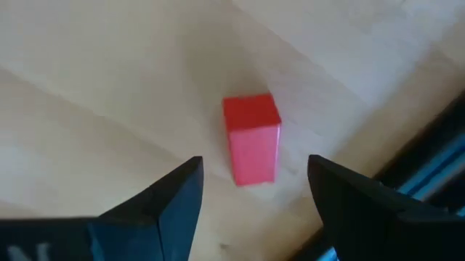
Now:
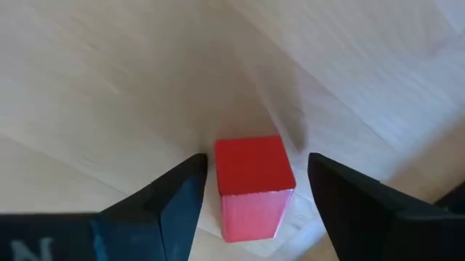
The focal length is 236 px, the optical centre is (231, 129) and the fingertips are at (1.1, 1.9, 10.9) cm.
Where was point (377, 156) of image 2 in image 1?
[349, 107]
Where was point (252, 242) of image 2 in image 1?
[257, 185]
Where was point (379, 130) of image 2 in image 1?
[348, 86]
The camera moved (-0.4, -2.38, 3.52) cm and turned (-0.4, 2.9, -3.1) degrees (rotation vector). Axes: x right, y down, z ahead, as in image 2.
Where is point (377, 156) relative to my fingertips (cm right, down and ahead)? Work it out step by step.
Match in image 1: (349, 107)
Lens distortion: small
Without the rotation = (349, 107) rotated by (0.4, -2.9, 3.1) degrees = (336, 112)
Disparity in y = 112 - 156 = -44 px
Pixels from centre = 112 - 129 = -17 px
Depth = (focal length · move down - pixels from centre · move ahead) / disparity = (236 · (-2.38) - (-17) · 3.52) / (-44) = (-561.68 - (-59.84)) / (-44) = -501.84 / (-44) = 11.4 cm
Right of the camera = (x - centre x) · depth / focal length = (377 - 231) · 11.4 / 236 = 7.1 cm
Down from the camera = (y - centre y) · depth / focal length = (156 - 129) · 11.4 / 236 = 1.3 cm
Offset = (right, down, depth) - fingertips = (7.1, 1.3, 11.4) - (1.1, 1.9, 10.9) = (6.0, -0.6, 0.5) cm
If I closed now, would that point be between the fingertips? no
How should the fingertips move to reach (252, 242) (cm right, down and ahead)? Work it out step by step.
Match in image 1: (257, 185)
Lens distortion: small
Without the rotation = (257, 185) rotated by (0.4, -2.9, 3.1) degrees = (242, 184)
Disparity in y = 184 - 242 = -58 px
Pixels from centre = 184 - 129 = 55 px
Depth = (focal length · move down - pixels from centre · move ahead) / disparity = (236 · (-2.38) - 55 · 3.52) / (-58) = (-561.68 - 193.6) / (-58) = -755.28 / (-58) = 13.0 cm
Right of the camera = (x - centre x) · depth / focal length = (252 - 231) · 13.0 / 236 = 1.2 cm
Down from the camera = (y - centre y) · depth / focal length = (242 - 129) · 13.0 / 236 = 6.2 cm
Offset = (right, down, depth) - fingertips = (1.2, 6.2, 13.0) - (1.1, 1.9, 10.9) = (0.1, 4.3, 2.1) cm
If I closed now, would that point be between the fingertips? no
